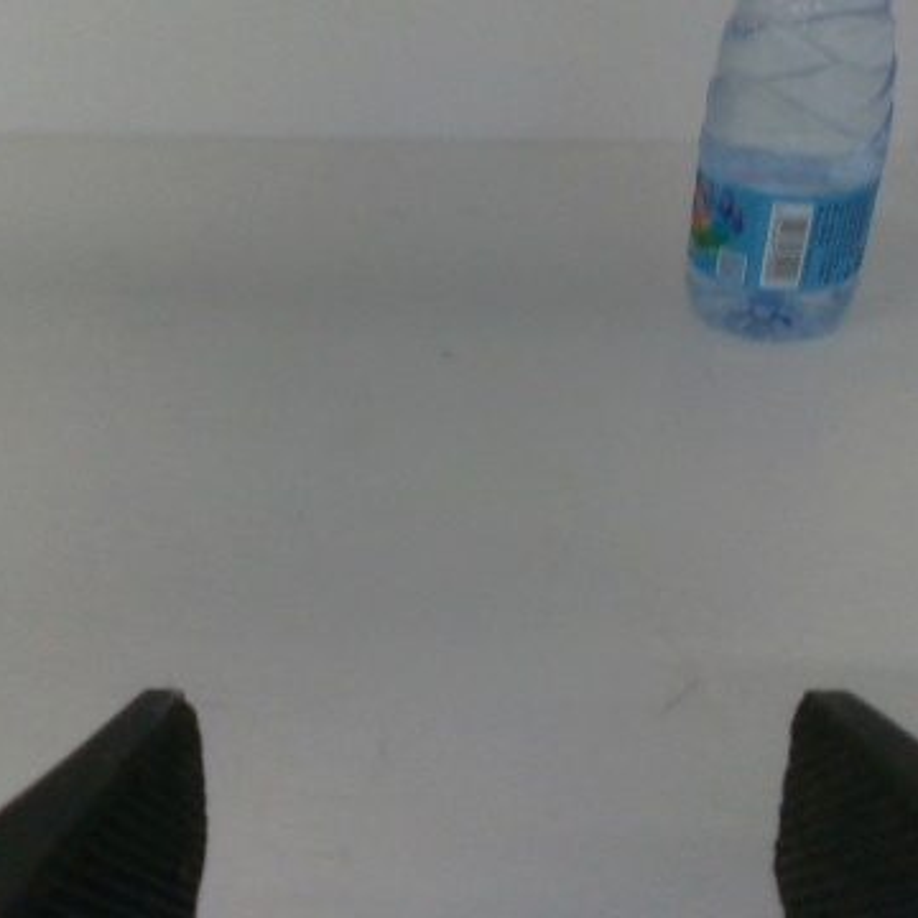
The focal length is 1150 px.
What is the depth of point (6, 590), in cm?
34.0
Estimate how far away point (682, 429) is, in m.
0.40
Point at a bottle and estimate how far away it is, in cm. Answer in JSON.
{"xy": [801, 90], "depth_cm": 38.9}
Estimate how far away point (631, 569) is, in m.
0.34
